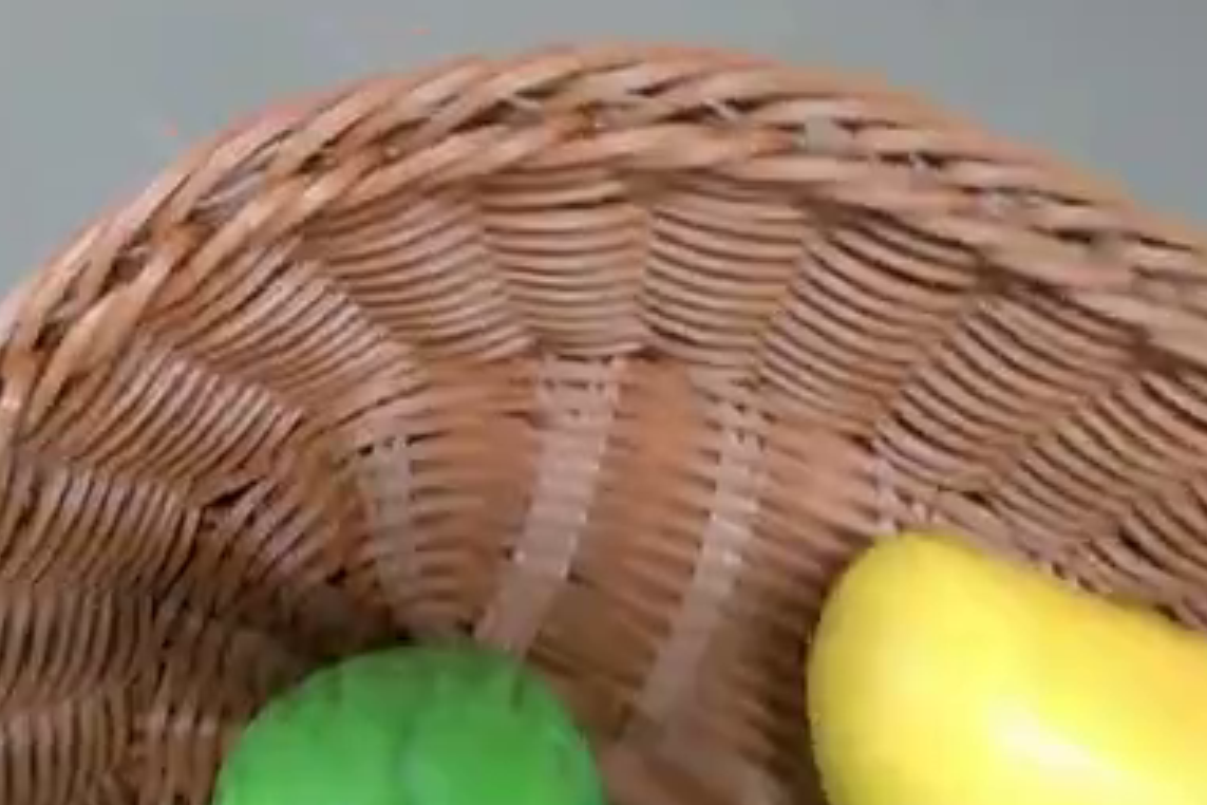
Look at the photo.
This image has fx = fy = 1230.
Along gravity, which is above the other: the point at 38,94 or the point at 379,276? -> It's the point at 379,276.
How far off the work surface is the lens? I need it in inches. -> It's 9.3 in up.
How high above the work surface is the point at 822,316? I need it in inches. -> Its height is 1.6 in.
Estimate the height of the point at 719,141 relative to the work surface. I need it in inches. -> Its height is 2.7 in.
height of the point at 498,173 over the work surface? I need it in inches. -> It's 2.5 in up.
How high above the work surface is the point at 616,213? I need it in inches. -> Its height is 2.1 in.
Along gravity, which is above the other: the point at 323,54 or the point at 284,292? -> The point at 284,292 is higher.
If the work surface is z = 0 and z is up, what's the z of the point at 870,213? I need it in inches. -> It's 2.5 in up.
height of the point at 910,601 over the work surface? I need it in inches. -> It's 2.0 in up.
